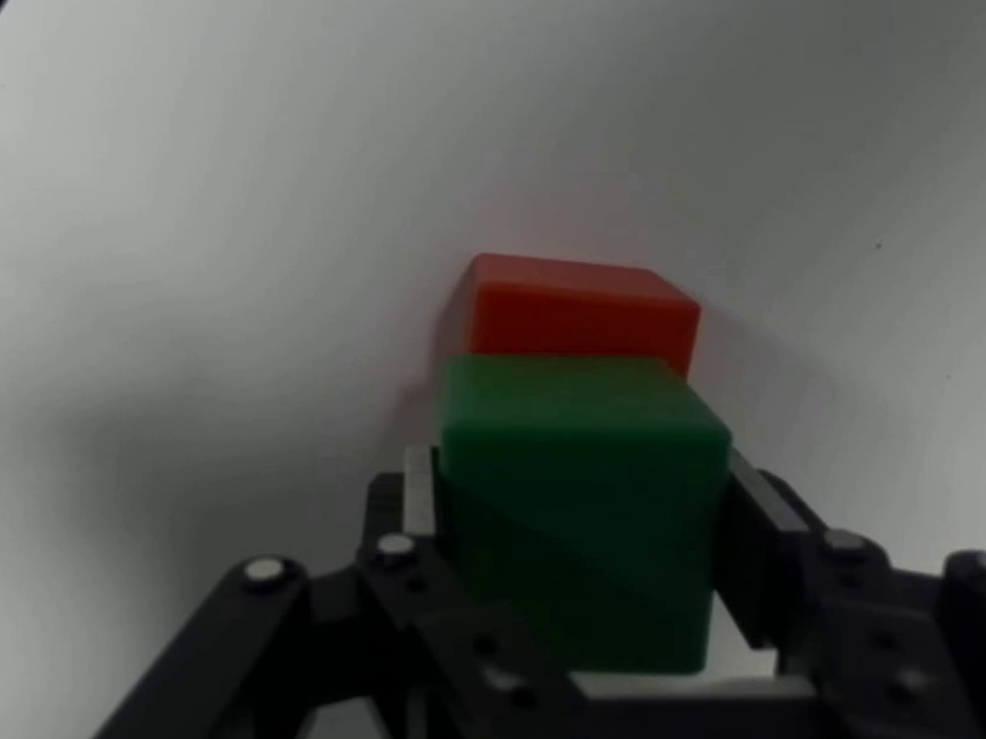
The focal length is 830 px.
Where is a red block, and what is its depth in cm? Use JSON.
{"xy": [557, 308], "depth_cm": 19.0}
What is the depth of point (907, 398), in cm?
23.6
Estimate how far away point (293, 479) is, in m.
0.256
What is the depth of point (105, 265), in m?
0.239
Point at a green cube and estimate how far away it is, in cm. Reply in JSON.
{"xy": [585, 441], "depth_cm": 14.5}
